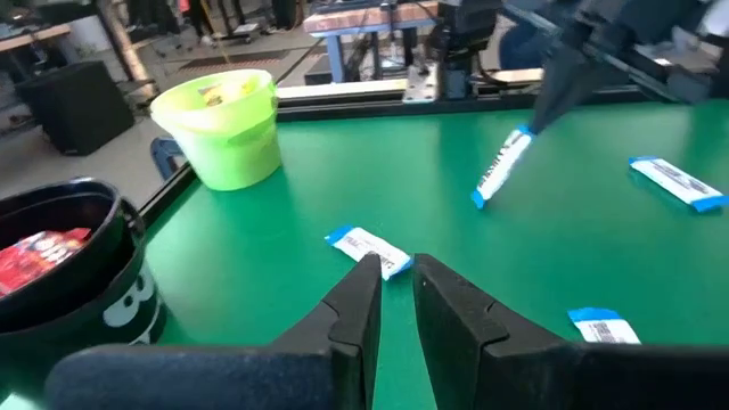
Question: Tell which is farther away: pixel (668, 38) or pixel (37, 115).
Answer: pixel (37, 115)

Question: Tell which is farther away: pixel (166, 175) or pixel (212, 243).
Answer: pixel (166, 175)

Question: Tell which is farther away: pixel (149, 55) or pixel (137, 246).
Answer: pixel (149, 55)

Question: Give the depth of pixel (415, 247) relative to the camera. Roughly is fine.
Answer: 35 centimeters

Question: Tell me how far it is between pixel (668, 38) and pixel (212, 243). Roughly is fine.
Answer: 43 centimeters

